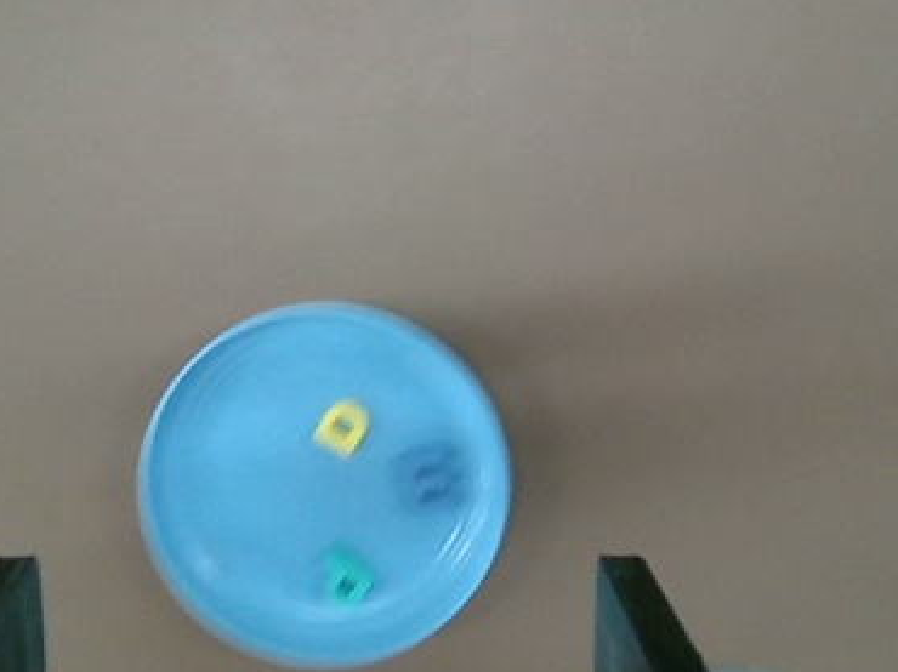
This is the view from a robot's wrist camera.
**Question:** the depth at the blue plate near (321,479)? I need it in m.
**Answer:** 0.52 m.

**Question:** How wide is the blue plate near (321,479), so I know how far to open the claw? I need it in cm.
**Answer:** 20 cm.

